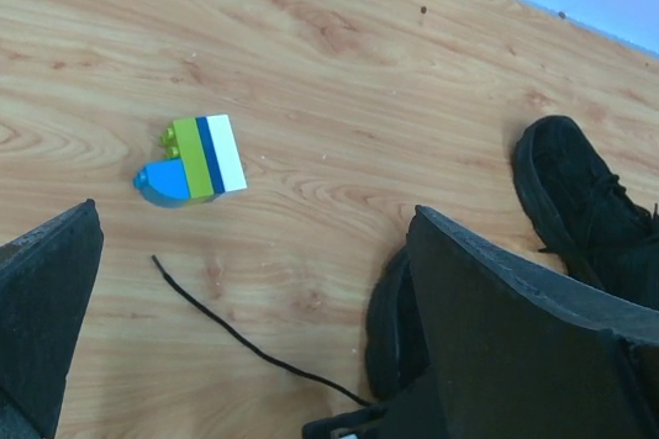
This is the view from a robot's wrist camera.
left or right from the gripper to the black shoe @ (396, 348) ... right
forward distance from the gripper tips along the tool axis to the black shoe @ (396, 348) ... 0.069 m
